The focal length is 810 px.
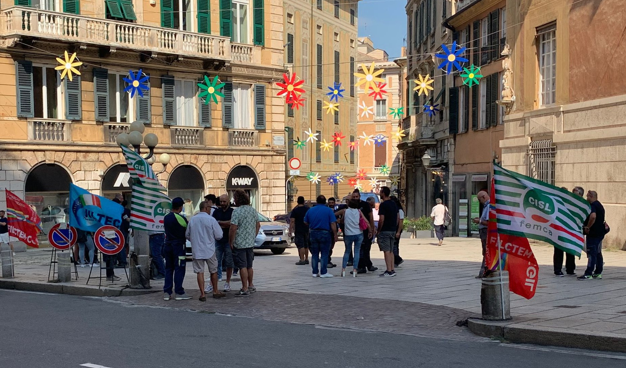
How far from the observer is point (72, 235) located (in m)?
16.6

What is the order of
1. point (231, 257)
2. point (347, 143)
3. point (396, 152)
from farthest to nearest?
point (396, 152) > point (347, 143) > point (231, 257)

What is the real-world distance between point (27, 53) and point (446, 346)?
23.8m

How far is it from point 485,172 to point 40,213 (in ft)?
55.5

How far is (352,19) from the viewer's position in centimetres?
5781

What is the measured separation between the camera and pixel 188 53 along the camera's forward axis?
33.3 meters

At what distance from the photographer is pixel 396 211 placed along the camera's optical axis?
16.4m

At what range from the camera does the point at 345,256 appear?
16.8 metres

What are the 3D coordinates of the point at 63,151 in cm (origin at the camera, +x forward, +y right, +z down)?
(2997, -921, -118)

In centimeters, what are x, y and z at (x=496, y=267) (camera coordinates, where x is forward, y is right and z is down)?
(1024, 232, 106)

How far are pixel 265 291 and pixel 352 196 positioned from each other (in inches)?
127

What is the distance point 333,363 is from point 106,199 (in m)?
9.73

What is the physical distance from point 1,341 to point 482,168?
990 inches

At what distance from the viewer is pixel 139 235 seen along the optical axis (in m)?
15.2

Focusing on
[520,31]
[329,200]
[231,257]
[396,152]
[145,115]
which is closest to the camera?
[231,257]

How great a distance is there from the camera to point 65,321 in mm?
11291

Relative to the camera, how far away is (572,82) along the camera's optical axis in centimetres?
2295

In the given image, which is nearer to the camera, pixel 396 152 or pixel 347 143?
pixel 347 143

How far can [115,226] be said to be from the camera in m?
16.4

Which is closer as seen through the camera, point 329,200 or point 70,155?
point 329,200

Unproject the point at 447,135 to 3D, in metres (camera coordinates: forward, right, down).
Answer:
(36.53, 6.03, -2.17)

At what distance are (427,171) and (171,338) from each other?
32.8 metres

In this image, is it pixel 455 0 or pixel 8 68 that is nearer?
pixel 8 68
